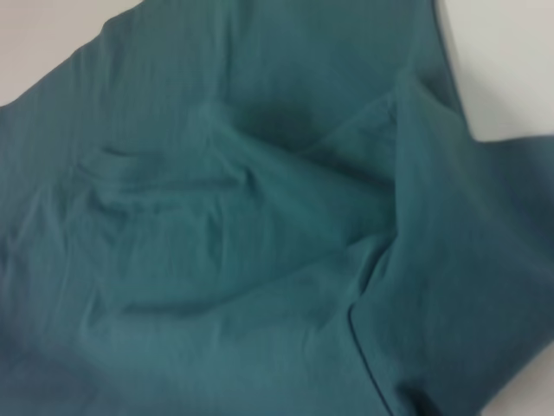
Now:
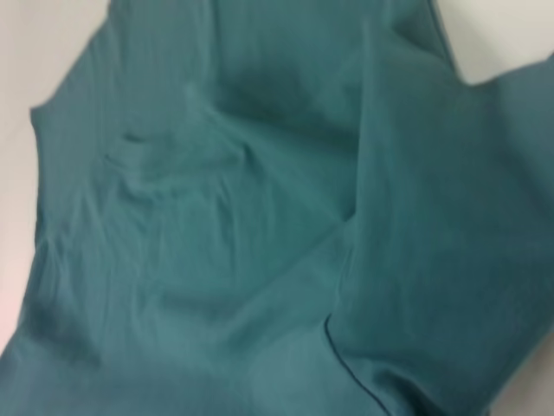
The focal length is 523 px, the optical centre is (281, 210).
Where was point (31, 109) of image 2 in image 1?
out of view
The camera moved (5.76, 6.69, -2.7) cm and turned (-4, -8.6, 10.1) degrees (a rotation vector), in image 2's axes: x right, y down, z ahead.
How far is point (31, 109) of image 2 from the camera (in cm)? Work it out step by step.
Same point in image 1: out of view, so can't triangulate
Depth ≈ 70.1 cm
